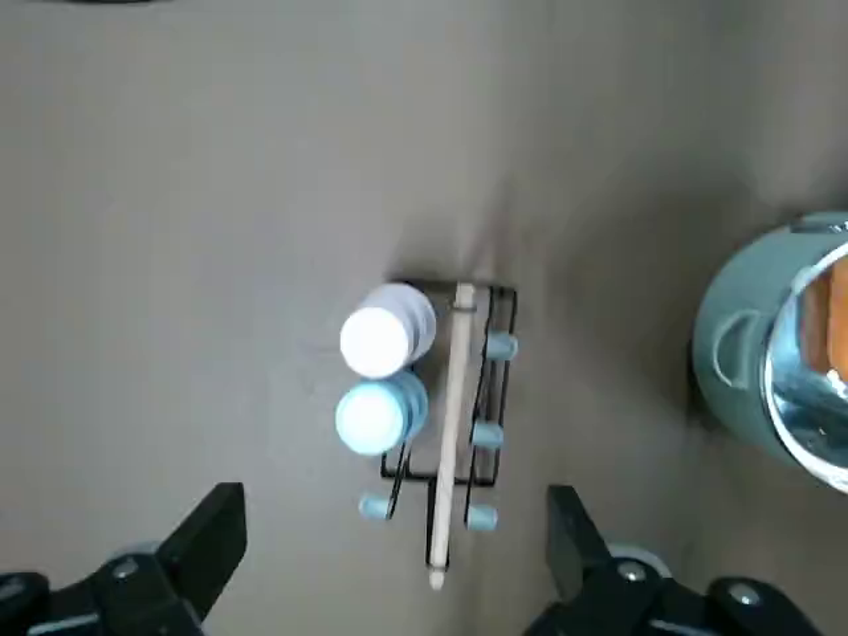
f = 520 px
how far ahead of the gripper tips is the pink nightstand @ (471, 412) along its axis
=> not in this picture
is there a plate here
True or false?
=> false
